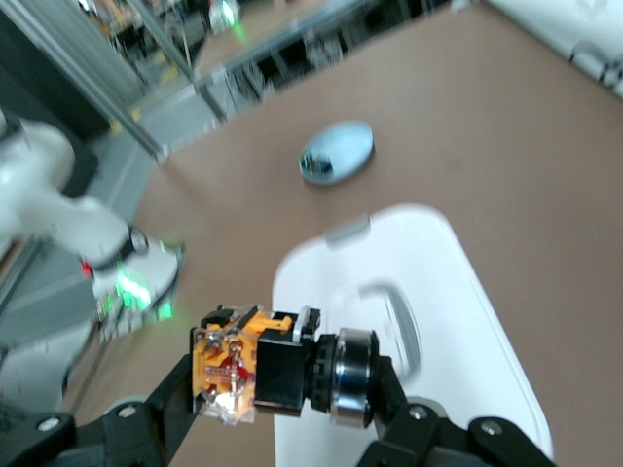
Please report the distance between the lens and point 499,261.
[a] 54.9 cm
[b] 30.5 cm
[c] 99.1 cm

[a] 54.9 cm

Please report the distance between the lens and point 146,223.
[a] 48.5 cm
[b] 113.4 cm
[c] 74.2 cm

[b] 113.4 cm

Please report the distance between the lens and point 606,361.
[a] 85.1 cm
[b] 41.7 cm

[b] 41.7 cm

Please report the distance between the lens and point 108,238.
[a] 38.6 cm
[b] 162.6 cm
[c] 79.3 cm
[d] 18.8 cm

[c] 79.3 cm

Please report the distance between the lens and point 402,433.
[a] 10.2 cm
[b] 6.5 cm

[a] 10.2 cm

